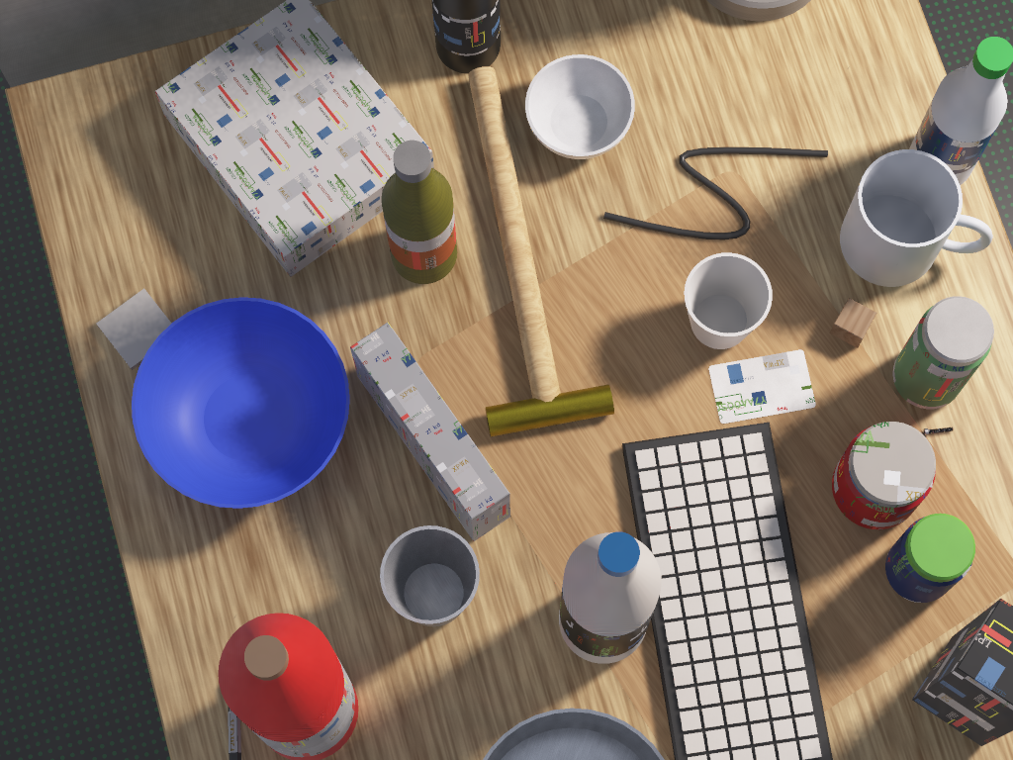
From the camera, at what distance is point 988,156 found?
2.721 m

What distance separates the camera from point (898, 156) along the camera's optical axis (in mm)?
1844

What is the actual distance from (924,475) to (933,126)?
0.306 metres

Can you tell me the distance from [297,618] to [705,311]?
0.513m

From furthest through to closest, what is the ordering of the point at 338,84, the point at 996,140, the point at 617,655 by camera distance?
1. the point at 996,140
2. the point at 338,84
3. the point at 617,655

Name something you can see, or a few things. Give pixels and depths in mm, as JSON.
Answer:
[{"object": "card", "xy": [762, 386], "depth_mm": 1892}, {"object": "tile", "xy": [135, 327], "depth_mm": 1904}]

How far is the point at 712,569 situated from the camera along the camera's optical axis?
6.020ft

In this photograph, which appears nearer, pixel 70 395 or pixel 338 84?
pixel 338 84

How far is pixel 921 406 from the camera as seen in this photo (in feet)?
6.154

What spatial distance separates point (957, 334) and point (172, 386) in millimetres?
672

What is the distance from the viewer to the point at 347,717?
1.740 m

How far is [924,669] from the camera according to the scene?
1.825 metres

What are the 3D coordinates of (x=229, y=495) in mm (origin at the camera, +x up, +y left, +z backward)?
(-99, 238, -1837)

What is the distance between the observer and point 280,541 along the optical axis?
185.8cm

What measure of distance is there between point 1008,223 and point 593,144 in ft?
3.051

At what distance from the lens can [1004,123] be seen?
2734mm

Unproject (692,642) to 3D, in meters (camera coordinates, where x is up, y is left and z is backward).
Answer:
(-0.222, -0.158, -1.815)
